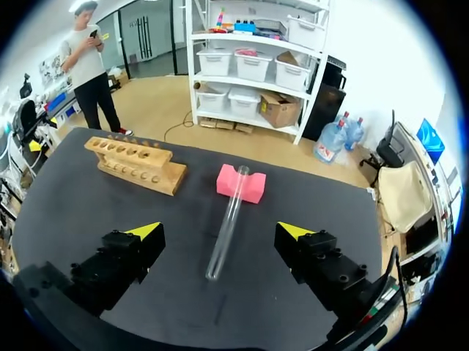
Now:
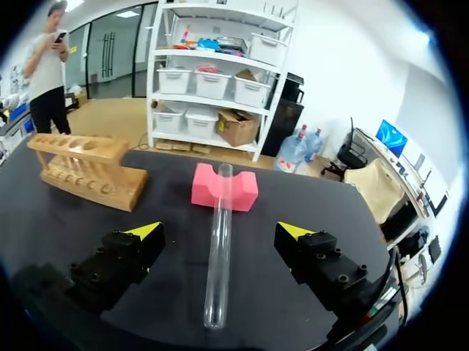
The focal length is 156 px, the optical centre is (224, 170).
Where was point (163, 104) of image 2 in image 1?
[205, 85]
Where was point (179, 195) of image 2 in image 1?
[209, 185]
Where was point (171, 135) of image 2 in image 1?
[215, 114]
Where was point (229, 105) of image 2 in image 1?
[271, 88]
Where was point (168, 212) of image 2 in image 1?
[197, 200]
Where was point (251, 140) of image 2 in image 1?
[293, 122]
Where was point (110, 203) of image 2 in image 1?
[158, 189]
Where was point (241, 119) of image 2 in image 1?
[283, 102]
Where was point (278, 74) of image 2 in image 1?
[318, 59]
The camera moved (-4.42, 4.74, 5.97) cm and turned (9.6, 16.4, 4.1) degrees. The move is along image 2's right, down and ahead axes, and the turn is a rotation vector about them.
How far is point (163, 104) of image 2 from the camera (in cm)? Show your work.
Same point in image 1: (205, 85)
Lens distortion: too large to triangulate
Depth by eye ~ 130.9 cm
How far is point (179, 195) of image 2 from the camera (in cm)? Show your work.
Same point in image 1: (209, 185)
Lens distortion: small
Corrected for the turn = (209, 185) rotated by (-9.6, -16.4, -4.1) degrees = (162, 217)
Disparity in y = 217 - 195 = 22 px
Pixels from centre = 217 - 170 = 47 px
Depth = (focal length * move down - pixels from centre * move ahead) / disparity = (156 * 4.74 - 47 * 5.97) / 22 = (739.44 - 280.59) / 22 = 458.85 / 22 = 20.9 cm
